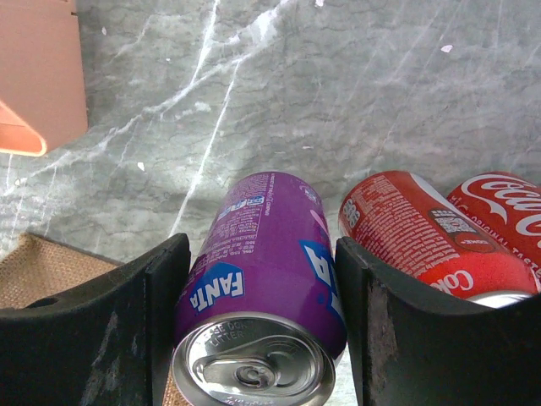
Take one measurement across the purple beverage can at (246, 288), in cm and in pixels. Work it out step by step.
Real size ≈ 5.5 cm
Edges: (184, 288), (336, 288)
Size in the image = 336 - 184 = 152 px
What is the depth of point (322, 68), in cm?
18.6
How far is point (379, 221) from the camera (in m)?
0.167
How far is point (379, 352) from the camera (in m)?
0.088
